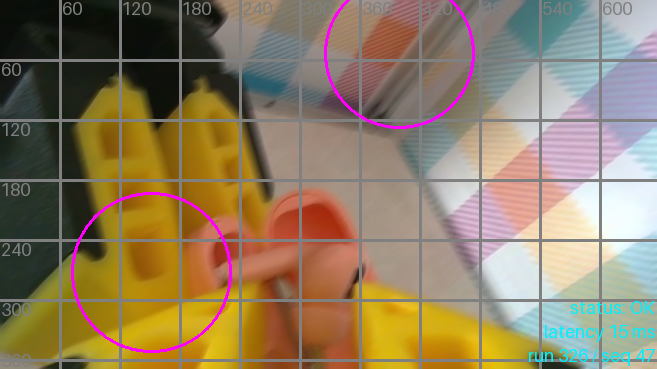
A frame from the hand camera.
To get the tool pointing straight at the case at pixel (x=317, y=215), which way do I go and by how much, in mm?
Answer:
right: 3 mm / up: 3 mm
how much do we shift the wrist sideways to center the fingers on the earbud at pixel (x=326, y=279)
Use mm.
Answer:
right: 5 mm
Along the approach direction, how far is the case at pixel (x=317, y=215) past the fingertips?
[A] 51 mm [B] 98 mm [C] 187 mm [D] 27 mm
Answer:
D
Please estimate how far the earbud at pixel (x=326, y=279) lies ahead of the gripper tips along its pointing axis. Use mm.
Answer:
8 mm
